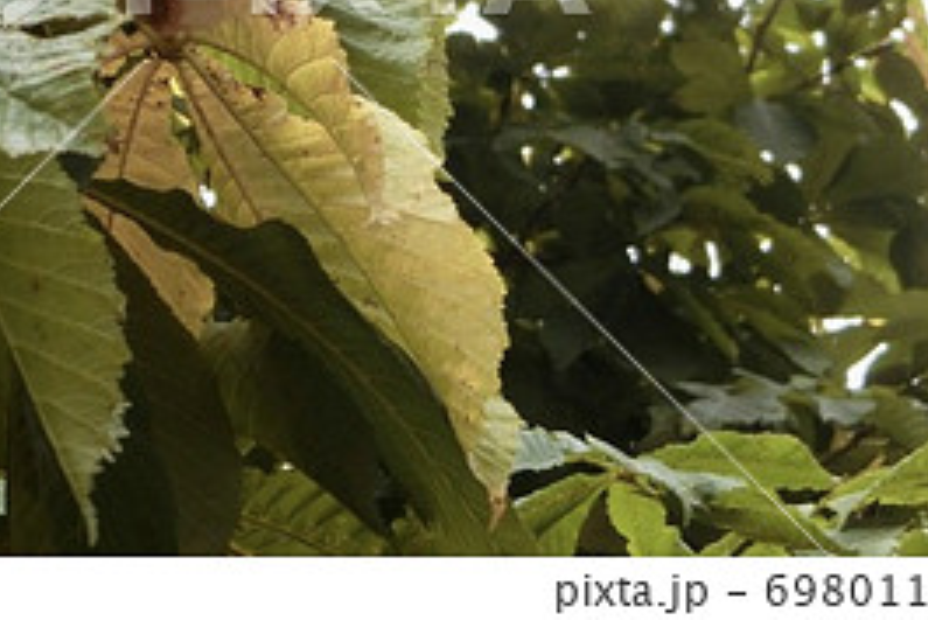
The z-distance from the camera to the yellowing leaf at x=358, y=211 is 81.3 cm.
